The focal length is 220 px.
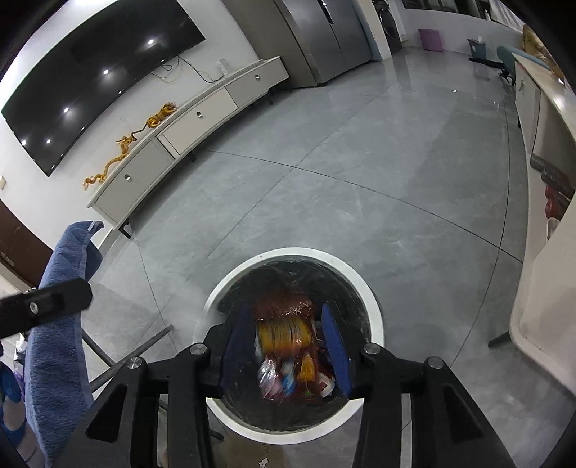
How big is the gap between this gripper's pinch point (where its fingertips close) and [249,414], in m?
0.188

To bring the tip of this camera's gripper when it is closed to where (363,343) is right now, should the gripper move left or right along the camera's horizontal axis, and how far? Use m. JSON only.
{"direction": "right", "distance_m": 0.033}

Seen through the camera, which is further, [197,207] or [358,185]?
[197,207]

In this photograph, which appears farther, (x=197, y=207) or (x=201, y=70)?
(x=201, y=70)

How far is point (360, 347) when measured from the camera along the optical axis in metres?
0.082

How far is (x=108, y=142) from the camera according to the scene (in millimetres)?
1073

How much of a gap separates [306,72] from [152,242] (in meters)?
1.668

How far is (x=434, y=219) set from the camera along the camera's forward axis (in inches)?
19.71

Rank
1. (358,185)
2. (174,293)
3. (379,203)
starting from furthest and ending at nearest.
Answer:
(174,293) → (358,185) → (379,203)

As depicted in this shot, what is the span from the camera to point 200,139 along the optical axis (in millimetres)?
1323

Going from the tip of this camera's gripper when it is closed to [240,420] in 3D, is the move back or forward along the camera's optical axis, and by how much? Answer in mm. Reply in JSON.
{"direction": "forward", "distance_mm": 68}

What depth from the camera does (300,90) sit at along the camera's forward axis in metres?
1.539

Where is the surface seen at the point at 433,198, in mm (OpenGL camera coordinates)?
(441, 154, -533)

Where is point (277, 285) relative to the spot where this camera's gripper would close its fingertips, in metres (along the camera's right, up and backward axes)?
(-0.012, -0.016, -0.200)

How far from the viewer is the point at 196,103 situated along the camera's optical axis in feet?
3.851

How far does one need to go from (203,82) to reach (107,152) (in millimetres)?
926

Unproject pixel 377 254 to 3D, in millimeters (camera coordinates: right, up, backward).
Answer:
(236, -10, -525)

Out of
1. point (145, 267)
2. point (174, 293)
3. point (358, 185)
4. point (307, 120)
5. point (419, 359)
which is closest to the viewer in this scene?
point (419, 359)

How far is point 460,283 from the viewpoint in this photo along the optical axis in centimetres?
38.9

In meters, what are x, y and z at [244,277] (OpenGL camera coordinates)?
(-0.058, -0.039, -0.318)

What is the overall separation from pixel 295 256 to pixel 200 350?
0.224m

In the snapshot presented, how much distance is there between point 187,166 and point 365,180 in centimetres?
136.2

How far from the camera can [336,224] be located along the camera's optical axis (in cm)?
63.1

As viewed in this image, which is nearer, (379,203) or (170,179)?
(379,203)

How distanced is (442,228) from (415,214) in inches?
3.56

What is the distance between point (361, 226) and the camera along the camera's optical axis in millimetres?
591

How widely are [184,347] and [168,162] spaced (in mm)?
1202
